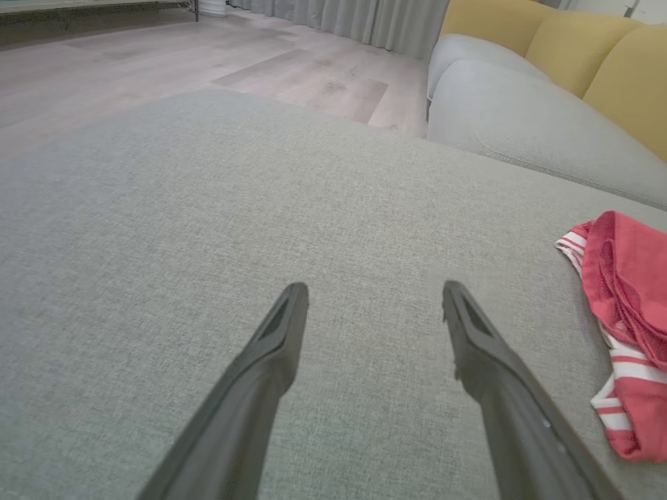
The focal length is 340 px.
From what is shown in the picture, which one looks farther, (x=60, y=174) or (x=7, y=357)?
(x=60, y=174)

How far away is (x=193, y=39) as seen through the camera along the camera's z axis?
2.148 m

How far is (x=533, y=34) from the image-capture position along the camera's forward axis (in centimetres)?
220.5

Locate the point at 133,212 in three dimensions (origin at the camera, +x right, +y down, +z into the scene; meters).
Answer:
(-0.130, -0.025, 0.238)

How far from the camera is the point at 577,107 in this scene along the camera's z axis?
966 millimetres

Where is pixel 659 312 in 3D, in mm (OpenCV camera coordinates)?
(203, 39, 183)

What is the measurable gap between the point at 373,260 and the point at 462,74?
1.189m

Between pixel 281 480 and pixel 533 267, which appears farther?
pixel 533 267

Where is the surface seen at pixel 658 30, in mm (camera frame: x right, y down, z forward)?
(1110, -763, 1016)

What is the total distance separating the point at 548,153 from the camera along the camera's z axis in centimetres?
59.0

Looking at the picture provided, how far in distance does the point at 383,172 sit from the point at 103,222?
0.221 m

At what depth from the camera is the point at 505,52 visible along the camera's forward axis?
1.833 meters

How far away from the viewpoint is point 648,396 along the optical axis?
0.500 feet

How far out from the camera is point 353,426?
15.3 centimetres

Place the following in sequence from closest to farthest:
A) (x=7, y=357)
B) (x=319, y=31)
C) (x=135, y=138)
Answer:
(x=7, y=357) < (x=135, y=138) < (x=319, y=31)

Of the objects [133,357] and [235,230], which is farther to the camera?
[235,230]

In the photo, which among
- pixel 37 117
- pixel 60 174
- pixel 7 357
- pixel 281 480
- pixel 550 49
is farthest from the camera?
pixel 550 49

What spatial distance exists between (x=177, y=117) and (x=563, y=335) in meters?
0.406

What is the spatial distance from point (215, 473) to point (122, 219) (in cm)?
22.0

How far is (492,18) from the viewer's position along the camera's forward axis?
225.7cm

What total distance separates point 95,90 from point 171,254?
146.0 centimetres

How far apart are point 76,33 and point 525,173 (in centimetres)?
233.6

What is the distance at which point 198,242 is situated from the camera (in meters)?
0.223
